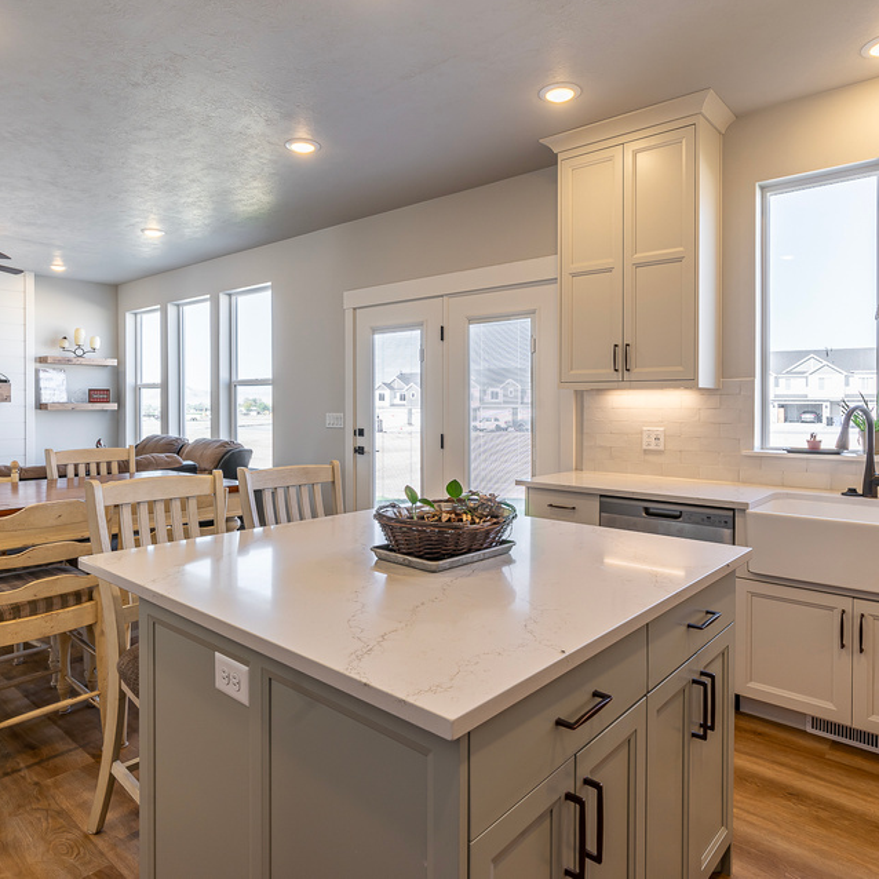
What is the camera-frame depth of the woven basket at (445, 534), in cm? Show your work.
Edge pixels: (373, 516), (513, 520)
Real span across the view ≈ 32.2 cm
Apparent span = √((513 − 373)² + (520 − 516)²) = 140 px
Focal length ≈ 660 px
Distance from the camera = focal length × real span ÷ apparent span = 660 × 32.2 ÷ 140 = 151.8 cm
